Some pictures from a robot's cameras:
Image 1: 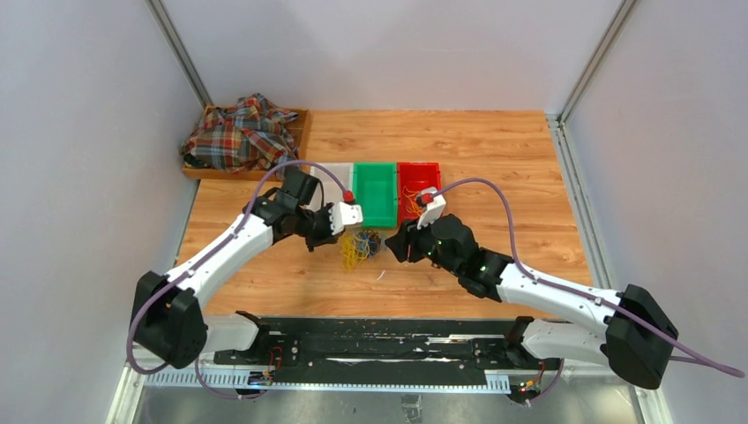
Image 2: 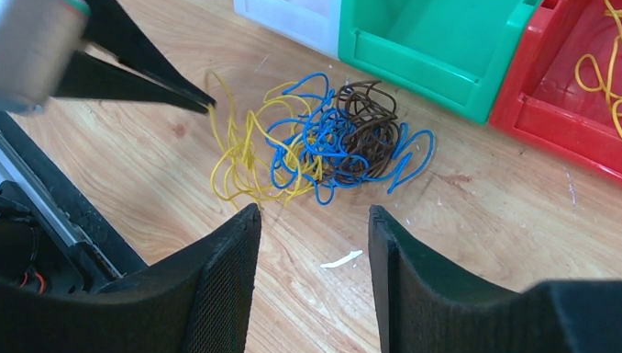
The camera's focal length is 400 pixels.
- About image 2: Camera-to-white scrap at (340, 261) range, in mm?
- around 292 mm
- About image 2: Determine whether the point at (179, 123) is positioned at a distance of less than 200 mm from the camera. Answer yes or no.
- no
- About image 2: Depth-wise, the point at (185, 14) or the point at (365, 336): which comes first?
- the point at (365, 336)
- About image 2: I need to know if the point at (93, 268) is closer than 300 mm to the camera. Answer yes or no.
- no
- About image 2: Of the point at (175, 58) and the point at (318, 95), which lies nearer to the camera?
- the point at (318, 95)
